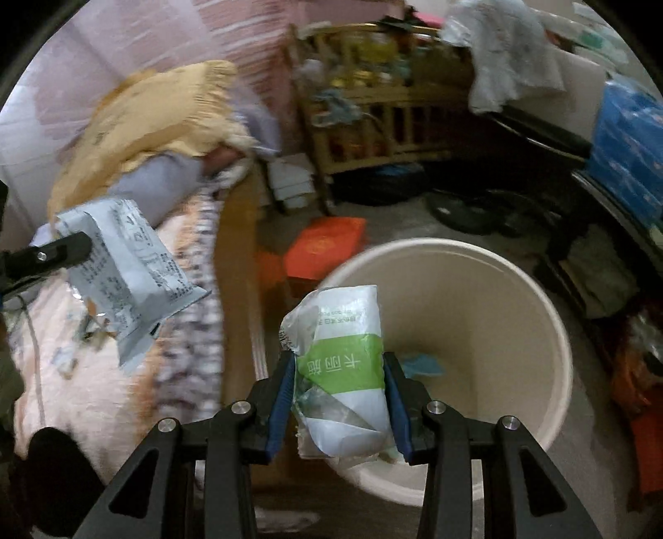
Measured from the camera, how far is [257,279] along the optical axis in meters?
0.295

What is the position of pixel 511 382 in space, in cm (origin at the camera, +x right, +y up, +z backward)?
(22.6, -11.2, -25.4)

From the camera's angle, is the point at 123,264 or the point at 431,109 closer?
the point at 123,264

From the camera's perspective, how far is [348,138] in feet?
2.914

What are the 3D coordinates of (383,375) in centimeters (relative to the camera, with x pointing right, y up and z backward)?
(2.1, -3.4, -10.0)

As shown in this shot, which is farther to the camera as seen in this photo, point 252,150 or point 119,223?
point 252,150

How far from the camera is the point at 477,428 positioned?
0.213 feet

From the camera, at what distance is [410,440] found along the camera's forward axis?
0.212ft

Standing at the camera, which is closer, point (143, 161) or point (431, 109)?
point (143, 161)

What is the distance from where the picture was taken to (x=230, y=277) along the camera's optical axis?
300 millimetres

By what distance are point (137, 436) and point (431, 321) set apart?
1.345ft

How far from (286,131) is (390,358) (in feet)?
4.965

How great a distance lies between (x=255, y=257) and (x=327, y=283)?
119 millimetres

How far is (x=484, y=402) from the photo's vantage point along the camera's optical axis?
1.063ft

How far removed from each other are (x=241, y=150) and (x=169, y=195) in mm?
184

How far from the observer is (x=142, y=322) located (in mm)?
124

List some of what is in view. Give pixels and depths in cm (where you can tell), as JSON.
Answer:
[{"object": "bin", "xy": [476, 290], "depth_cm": 28.8}, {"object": "bed", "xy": [54, 373]}, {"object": "wrapper", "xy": [124, 285], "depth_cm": 12.2}]

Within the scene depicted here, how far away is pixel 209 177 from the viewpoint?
450mm
